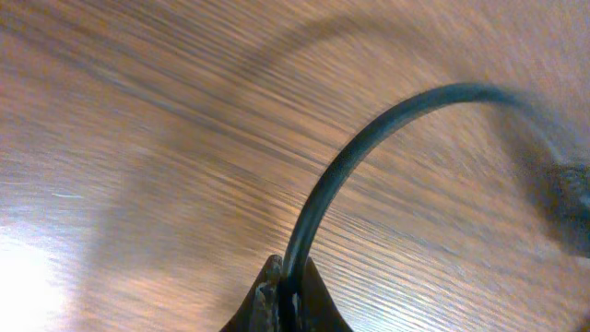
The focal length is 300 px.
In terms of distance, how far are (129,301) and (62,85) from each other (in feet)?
0.26

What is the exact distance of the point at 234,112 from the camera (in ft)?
0.36

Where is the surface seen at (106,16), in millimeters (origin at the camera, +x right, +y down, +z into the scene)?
(-68, -54, 107)

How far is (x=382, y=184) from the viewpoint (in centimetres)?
11.7

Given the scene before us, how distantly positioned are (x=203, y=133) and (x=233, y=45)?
3.5cm

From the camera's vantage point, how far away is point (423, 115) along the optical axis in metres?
0.12

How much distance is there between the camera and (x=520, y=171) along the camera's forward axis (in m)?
0.12

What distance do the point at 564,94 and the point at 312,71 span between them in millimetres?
111

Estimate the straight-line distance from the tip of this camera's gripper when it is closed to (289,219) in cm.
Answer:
2.3

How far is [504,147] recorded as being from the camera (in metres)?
0.12

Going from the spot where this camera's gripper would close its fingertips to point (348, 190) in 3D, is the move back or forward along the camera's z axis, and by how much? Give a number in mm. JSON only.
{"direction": "forward", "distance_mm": 21}

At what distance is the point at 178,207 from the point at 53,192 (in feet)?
0.14

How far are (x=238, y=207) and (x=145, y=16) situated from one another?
0.255ft

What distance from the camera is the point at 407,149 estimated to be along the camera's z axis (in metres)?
0.12

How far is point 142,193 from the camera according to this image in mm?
107

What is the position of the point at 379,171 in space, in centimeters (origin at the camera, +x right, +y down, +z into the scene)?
(3.3, 0.2, 11.7)

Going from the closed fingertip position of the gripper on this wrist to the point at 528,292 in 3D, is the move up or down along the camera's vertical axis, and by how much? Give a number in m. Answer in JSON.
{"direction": "down", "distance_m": 0.019}

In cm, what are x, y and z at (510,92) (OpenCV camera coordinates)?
(9.1, -3.1, 12.5)

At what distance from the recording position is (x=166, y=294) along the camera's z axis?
0.11m

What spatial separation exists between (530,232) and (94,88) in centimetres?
18.0

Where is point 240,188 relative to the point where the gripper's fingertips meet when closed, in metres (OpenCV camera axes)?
(-0.020, -0.026, 0.015)

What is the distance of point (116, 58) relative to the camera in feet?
0.35
